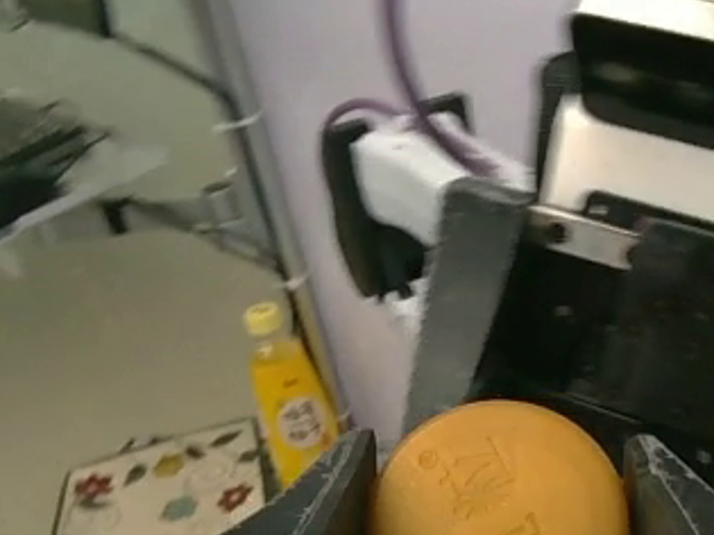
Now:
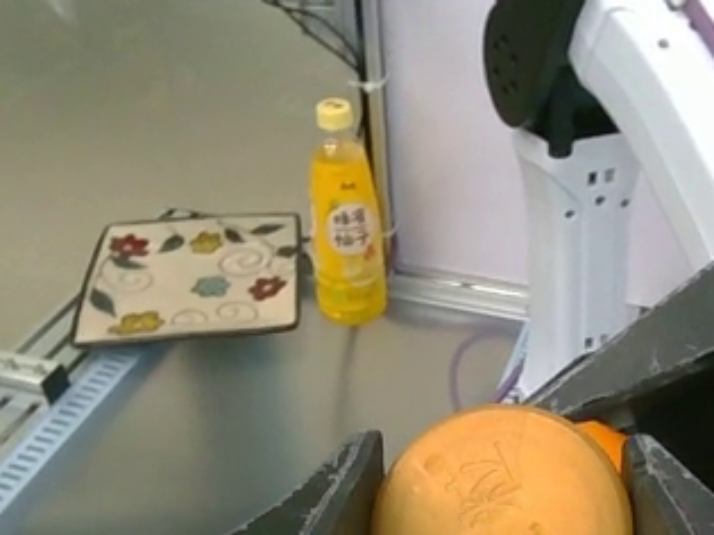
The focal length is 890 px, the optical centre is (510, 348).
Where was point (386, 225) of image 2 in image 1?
[338, 410]
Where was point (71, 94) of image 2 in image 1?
[17, 350]
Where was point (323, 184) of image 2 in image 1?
[266, 387]
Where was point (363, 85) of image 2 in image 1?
[287, 283]
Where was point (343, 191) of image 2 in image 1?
[287, 388]
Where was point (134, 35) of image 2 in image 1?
[67, 283]
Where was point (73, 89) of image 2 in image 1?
[19, 346]
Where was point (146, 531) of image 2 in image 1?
out of view
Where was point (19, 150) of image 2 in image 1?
out of view
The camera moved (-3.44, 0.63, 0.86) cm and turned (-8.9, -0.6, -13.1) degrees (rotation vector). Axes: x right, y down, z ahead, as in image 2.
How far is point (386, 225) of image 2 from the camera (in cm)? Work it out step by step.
Match in image 1: (338, 410)
Lens distortion: small
With the camera's turn undone = (338, 410) rotated by (8.9, 0.6, 13.1) degrees = (353, 233)
Shift in x = 353 − 386 = -33 px
Pixels from centre = 353 − 510 = -157 px
Depth = (focal length × move right − pixels from centre × move ahead) ÷ shift = (890 × (-3.44) − (-157) × 0.86) ÷ (-33) = (-3061.6 − (-135.02)) ÷ (-33) = -2926.58 ÷ (-33) = 88.7 cm
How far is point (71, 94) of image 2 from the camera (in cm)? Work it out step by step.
Match in image 1: (17, 350)
Lens distortion: small
With the camera's turn undone = (17, 350) rotated by (8.9, 0.6, 13.1) degrees = (47, 99)
Shift in x = 47 − 71 = -24 px
Pixels from centre = 47 − 510 = -463 px
Depth = (focal length × move right − pixels from centre × move ahead) ÷ shift = (890 × (-3.44) − (-463) × 0.86) ÷ (-24) = (-3061.6 − (-398.18)) ÷ (-24) = -2663.42 ÷ (-24) = 111.0 cm
